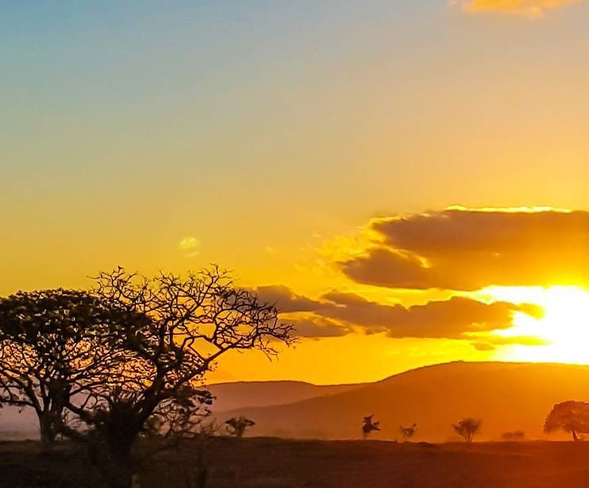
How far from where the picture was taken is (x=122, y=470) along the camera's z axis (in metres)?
33.3

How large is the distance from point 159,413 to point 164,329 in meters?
2.94

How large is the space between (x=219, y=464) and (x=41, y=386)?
1958 centimetres

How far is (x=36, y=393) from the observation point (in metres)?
61.1

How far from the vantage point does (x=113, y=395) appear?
34816mm

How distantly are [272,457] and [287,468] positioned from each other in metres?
3.51

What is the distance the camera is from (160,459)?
64803 millimetres

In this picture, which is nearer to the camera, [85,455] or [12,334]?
[85,455]

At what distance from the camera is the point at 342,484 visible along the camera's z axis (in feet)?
204

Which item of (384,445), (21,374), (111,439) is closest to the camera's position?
(111,439)

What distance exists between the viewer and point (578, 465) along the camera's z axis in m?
70.2

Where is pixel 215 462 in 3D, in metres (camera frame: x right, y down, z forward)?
(-5.07, 14.04, 68.16)

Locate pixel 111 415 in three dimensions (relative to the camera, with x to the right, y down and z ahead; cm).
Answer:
(-581, 546, 3390)

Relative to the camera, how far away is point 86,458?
39987 millimetres

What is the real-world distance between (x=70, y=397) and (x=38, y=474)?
1648cm

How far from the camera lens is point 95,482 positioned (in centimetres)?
5895

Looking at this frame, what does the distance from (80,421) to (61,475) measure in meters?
27.2

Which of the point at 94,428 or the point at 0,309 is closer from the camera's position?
the point at 94,428

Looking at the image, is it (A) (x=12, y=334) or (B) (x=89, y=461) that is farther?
(A) (x=12, y=334)

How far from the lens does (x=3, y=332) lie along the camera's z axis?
57664 millimetres

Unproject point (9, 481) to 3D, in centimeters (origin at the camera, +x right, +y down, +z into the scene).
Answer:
(-1576, 1313, 5909)

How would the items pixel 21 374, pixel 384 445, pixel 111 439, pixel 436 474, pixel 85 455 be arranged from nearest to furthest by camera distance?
pixel 111 439 → pixel 85 455 → pixel 21 374 → pixel 436 474 → pixel 384 445

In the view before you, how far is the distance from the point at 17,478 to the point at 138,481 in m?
6.93
